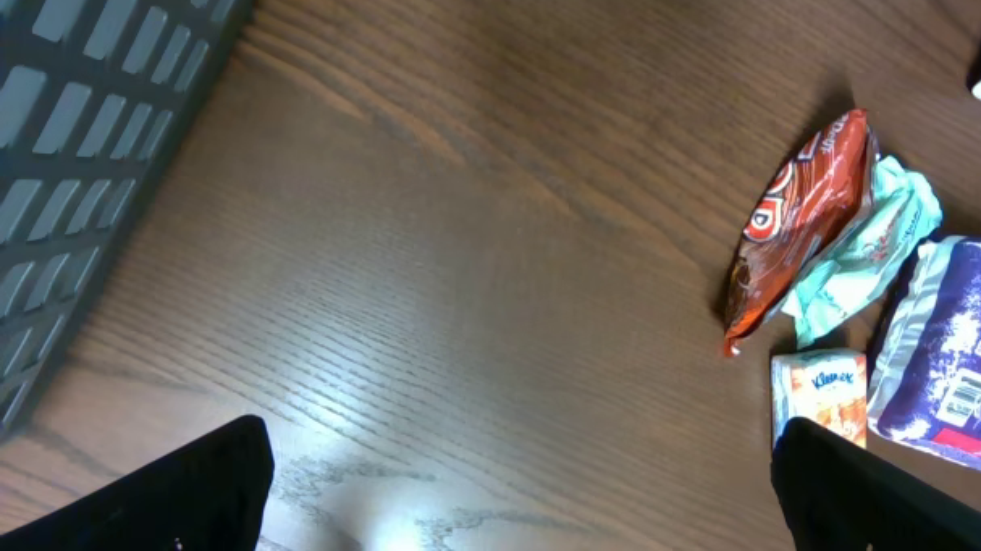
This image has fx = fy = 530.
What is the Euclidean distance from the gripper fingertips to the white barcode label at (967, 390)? 335 millimeters
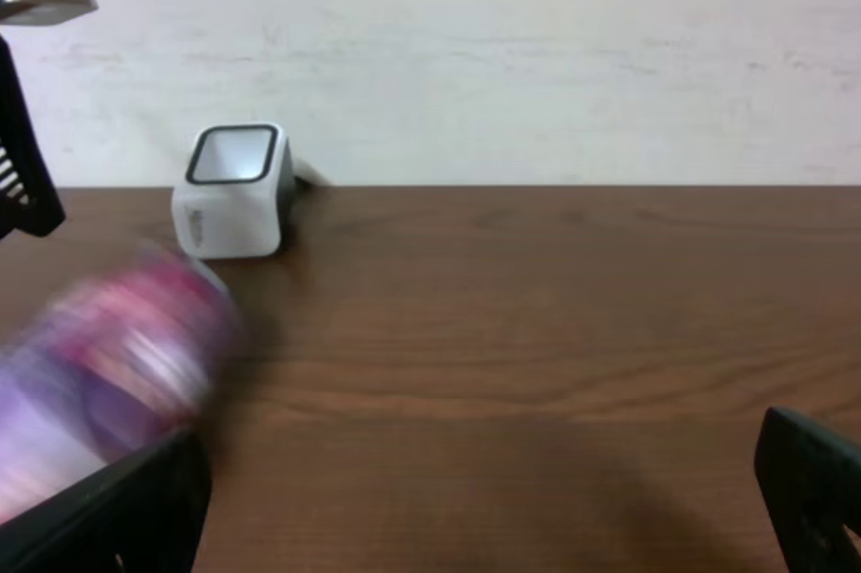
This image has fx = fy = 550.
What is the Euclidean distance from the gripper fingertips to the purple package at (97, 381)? 244 millimeters
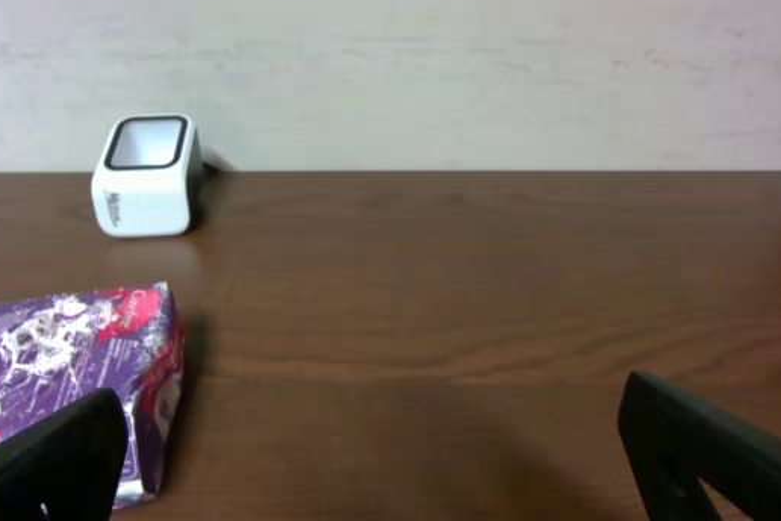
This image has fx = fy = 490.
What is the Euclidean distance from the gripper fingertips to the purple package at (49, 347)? 246 millimeters
